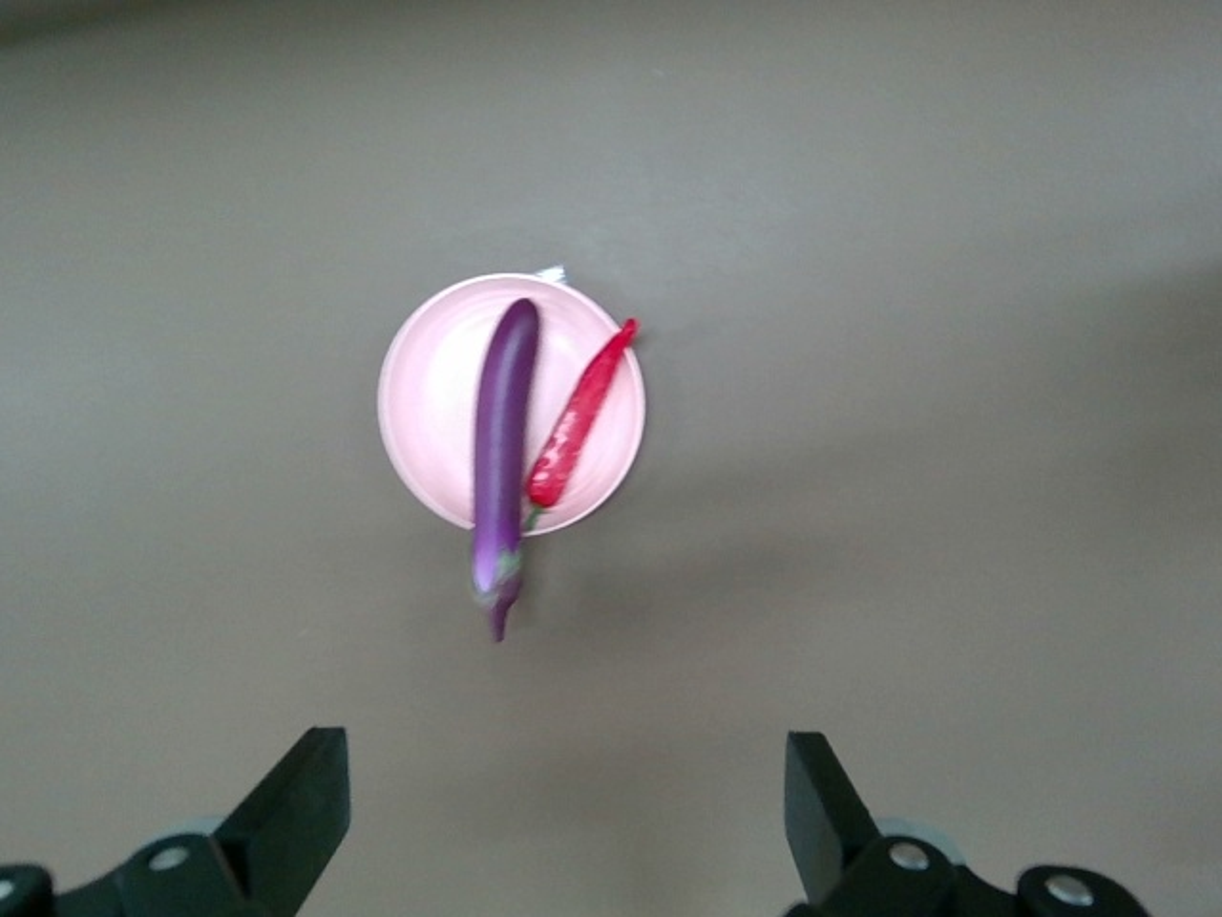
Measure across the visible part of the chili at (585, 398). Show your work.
Real size ≈ 14.7 cm
Endpoints: (537, 507), (617, 329)
Size in the image = sqrt((617 - 537)^2 + (507 - 329)^2) = 195 px
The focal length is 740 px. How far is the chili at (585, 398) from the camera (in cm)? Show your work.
Distance from the camera = focal length * real size / size in the image = 740 * 14.7 / 195 = 55.8 cm
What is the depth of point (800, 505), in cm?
59.1
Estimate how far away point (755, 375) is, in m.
0.576
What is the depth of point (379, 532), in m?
0.602
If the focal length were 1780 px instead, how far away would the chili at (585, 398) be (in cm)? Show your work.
Distance from the camera = focal length * real size / size in the image = 1780 * 14.7 / 195 = 134.2 cm
